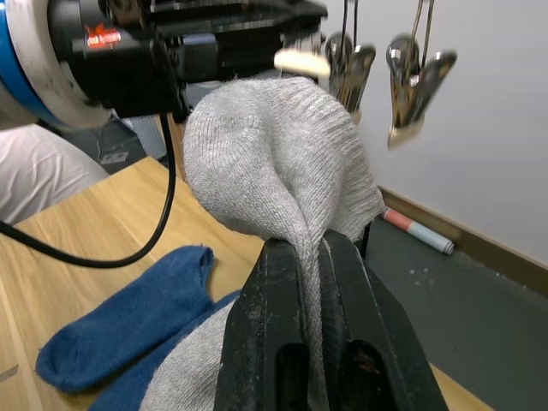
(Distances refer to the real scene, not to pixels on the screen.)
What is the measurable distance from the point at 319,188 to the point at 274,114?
0.031 metres

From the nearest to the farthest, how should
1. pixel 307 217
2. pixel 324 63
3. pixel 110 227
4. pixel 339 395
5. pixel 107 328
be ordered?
pixel 339 395 < pixel 307 217 < pixel 324 63 < pixel 107 328 < pixel 110 227

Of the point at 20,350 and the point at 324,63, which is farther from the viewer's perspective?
the point at 20,350

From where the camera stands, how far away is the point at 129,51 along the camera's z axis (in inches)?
5.18

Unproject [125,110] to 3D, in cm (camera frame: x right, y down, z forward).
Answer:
(-7.0, -4.4, 15.5)

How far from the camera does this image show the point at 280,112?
110mm

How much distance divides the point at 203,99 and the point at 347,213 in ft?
0.207

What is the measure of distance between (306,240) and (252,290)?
0.020 m

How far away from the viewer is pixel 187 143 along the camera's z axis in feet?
0.339

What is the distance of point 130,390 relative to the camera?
26.6 cm

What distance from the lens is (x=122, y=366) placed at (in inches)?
11.17

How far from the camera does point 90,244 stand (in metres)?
0.406

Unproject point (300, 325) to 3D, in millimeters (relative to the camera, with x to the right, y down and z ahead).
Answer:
(5, 22, 61)

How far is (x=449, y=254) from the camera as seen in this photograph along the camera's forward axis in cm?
109.7

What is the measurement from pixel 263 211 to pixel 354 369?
44mm

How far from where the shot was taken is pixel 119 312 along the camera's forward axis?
12.66 inches

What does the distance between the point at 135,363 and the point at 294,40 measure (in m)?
0.288

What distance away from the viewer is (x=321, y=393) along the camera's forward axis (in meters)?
0.072

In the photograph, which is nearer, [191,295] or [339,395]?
[339,395]

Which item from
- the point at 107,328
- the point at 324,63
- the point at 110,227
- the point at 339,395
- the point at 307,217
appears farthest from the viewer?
the point at 110,227

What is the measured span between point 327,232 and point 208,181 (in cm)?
3.7

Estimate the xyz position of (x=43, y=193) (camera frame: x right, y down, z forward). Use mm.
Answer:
(-570, -26, 811)

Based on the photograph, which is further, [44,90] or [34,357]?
[34,357]
